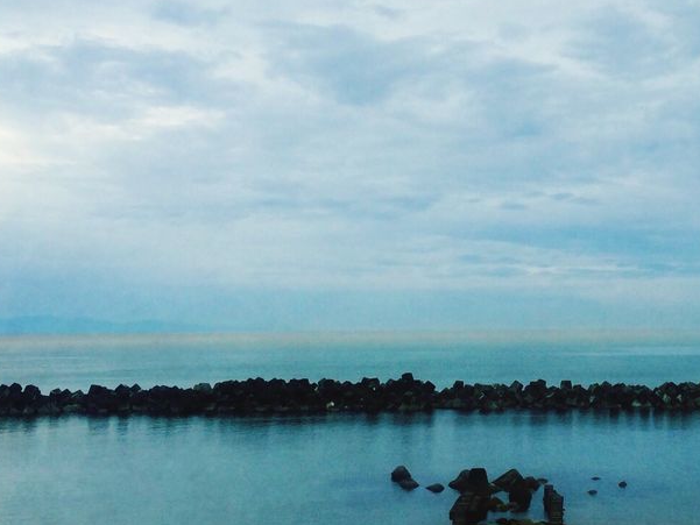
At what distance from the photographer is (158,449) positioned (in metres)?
32.9

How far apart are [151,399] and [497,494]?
25667 mm

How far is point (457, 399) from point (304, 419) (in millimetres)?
7413

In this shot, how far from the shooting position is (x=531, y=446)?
3095 centimetres

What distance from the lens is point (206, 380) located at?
72717 mm

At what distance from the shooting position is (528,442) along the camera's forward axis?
3178 centimetres

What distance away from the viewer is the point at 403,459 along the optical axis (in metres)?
28.8

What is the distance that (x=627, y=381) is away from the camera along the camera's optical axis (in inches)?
2625

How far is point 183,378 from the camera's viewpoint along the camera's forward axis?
7517 centimetres

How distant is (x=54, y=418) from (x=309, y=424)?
12.2 metres

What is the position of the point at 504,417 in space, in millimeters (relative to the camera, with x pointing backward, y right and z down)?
(-38869, 6713, 6644)

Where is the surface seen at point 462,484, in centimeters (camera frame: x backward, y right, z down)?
(-2258, 284, 543)

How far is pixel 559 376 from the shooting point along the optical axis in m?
72.7

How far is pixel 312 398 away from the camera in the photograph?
43120 mm

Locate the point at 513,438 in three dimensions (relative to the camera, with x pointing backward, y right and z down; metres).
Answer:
(-32.93, 5.98, 6.38)
